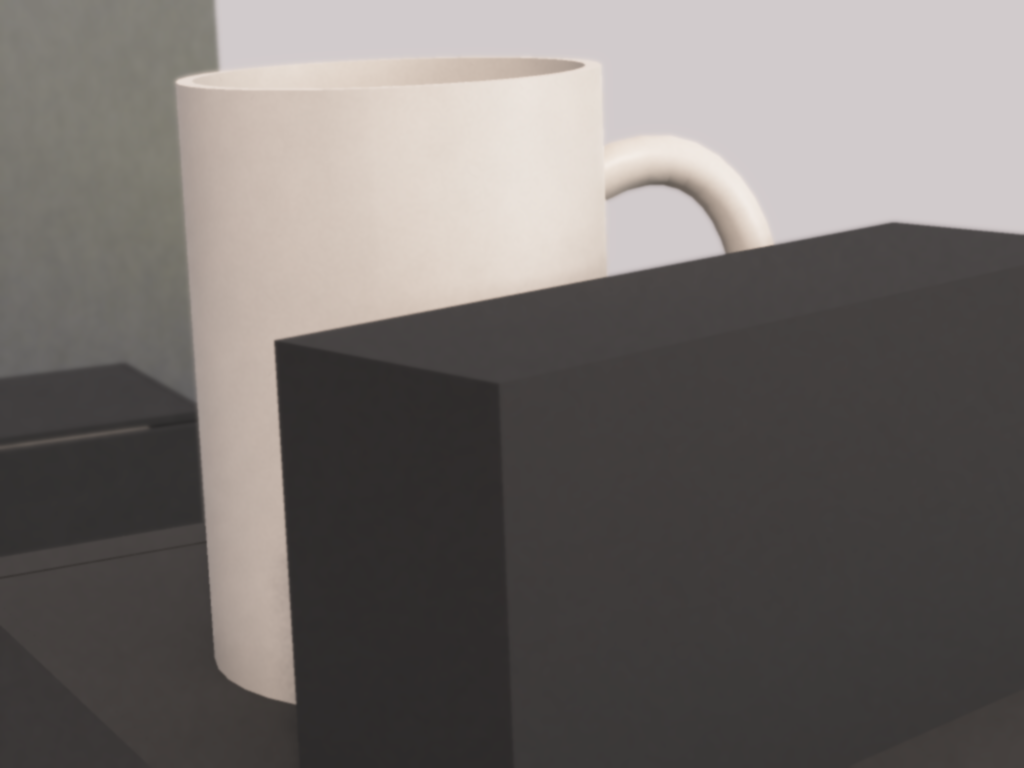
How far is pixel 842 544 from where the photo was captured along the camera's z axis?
0.364 metres

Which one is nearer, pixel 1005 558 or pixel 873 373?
pixel 873 373

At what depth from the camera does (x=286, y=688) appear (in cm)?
41.3

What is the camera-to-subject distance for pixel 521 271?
39.8cm

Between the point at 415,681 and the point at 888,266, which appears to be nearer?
the point at 415,681

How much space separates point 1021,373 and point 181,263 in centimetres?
483.3

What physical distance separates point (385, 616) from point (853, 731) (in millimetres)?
89

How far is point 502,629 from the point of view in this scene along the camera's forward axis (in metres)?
0.315

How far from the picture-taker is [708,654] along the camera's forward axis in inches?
13.57

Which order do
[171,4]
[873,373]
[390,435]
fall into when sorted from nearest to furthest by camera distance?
[390,435] → [873,373] → [171,4]

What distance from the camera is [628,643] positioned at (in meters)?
0.332

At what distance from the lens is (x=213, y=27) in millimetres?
5254

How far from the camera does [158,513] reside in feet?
6.926

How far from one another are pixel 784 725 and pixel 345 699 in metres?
0.072

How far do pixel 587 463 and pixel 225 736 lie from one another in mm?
112

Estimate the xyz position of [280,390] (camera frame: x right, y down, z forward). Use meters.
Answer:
(-0.036, 0.001, 0.346)

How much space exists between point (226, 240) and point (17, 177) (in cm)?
418.2

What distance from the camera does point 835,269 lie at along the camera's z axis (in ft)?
1.284

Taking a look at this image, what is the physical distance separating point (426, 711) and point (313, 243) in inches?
3.83

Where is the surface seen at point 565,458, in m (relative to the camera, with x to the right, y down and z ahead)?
(0.008, 0.011, 0.318)

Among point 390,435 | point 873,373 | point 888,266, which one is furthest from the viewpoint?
point 888,266

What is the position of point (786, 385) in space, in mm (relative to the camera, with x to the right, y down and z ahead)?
(44, 0, 349)
